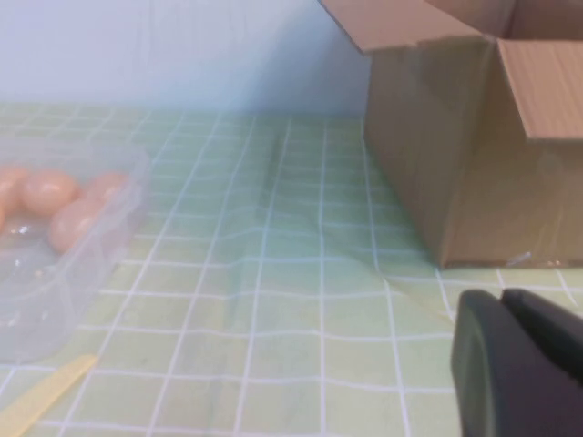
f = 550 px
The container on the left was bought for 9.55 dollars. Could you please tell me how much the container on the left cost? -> 9.55 dollars
How far off is point (576,55) from the carton @ (473,127)? -> ~0.074m
Which of these is closer to the viewer: point (323,74) or point (17,163)? -> point (17,163)
Say the depth of the carton @ (473,127). -> ~0.379m
More than 0.19m between the camera and point (447,63)? -> yes
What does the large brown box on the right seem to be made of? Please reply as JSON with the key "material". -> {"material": "cardboard"}
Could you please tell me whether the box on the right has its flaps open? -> Yes, the flaps of the box are open.
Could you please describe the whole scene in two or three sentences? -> A brown box with its flaps open stands on the right of a surface with a pale green and white grid pattern. On the left is a clear container holding several rounded, pinkish-brown items that look like eggs, with part of a yellowish, stick-like object near it. A dark gripper finger is visible at the lower right, and the background is a plain pale blue.
